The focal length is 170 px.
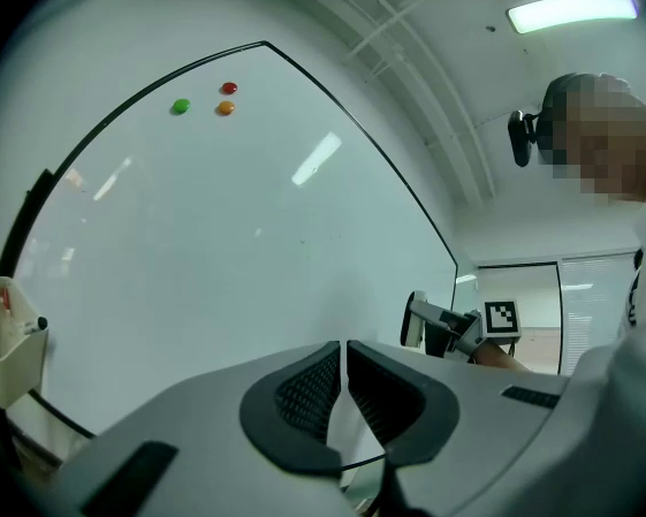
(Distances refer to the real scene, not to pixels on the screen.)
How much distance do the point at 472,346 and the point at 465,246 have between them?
7.300 feet

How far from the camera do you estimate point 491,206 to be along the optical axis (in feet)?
5.509

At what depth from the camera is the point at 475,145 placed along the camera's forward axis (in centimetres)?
138.1

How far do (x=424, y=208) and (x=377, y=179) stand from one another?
0.289 m

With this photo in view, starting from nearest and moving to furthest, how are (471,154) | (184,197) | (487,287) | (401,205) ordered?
(184,197) → (401,205) → (471,154) → (487,287)

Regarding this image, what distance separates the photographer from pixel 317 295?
318 millimetres

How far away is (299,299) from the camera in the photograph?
300 millimetres

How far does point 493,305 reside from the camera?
19.4 centimetres

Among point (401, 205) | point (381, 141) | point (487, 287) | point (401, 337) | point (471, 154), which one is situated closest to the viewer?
point (401, 337)

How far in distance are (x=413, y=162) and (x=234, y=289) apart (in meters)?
1.903

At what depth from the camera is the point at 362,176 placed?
419mm

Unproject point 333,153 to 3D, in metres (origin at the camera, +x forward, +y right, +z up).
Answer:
(0.374, 0.020, 0.247)

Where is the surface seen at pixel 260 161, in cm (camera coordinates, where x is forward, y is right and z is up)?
(28.1, -11.3, 17.0)

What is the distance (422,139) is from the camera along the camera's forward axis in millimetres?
1699

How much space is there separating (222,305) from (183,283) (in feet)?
0.204

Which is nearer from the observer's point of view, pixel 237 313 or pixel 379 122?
pixel 237 313

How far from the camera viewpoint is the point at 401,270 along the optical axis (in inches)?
18.69

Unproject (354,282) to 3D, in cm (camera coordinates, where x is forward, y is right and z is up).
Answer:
(37.1, 6.7, -5.3)

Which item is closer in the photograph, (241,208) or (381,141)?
(241,208)

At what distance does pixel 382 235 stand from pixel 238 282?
0.356 m

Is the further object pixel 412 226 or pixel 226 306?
pixel 412 226

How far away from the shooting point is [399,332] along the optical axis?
0.446 metres

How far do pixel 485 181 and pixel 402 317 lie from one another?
8.372 feet
